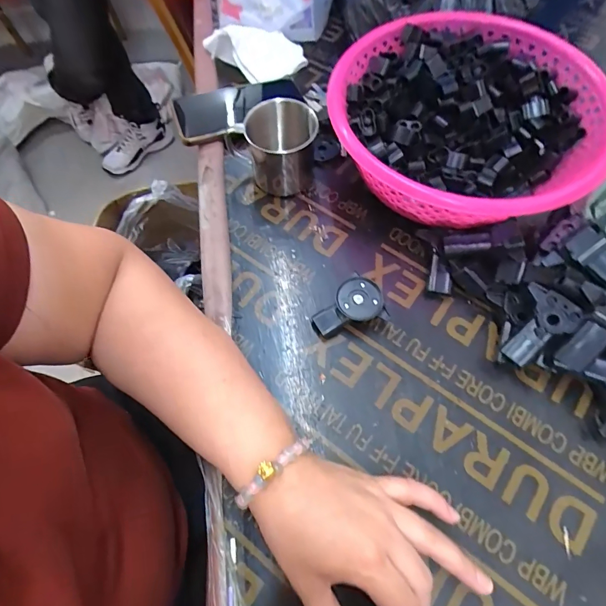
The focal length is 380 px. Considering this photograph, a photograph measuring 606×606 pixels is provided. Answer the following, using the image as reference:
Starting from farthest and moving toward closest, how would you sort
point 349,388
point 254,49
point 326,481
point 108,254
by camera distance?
point 254,49 → point 349,388 → point 108,254 → point 326,481

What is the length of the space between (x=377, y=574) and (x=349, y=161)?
39.7 centimetres

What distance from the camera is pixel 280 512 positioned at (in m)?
0.258

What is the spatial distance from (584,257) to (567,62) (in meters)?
0.228

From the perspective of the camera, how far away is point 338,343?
367 millimetres

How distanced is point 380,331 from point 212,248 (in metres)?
0.192

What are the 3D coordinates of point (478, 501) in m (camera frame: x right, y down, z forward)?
(0.139, 0.159, 0.317)

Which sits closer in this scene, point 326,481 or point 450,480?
point 326,481

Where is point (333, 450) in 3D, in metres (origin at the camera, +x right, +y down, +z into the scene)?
(0.025, 0.126, 0.331)

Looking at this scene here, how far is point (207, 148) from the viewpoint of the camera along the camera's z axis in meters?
0.448

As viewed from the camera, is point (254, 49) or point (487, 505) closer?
point (487, 505)

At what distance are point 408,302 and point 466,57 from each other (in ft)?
0.888

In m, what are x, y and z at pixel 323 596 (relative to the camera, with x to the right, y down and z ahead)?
(0.013, 0.190, 0.252)

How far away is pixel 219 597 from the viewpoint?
0.286 metres

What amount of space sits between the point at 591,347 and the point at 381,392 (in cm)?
16.7

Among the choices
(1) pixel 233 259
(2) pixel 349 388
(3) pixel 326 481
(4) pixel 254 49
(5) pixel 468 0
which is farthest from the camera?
(4) pixel 254 49

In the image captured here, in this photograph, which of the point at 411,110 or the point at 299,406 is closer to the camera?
the point at 299,406

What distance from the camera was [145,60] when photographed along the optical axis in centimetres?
144.6

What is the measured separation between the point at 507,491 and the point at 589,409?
0.345 ft

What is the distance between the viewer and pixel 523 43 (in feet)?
1.382

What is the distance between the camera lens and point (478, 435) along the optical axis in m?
0.337

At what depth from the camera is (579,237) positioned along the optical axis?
0.328 metres

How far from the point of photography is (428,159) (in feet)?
1.311
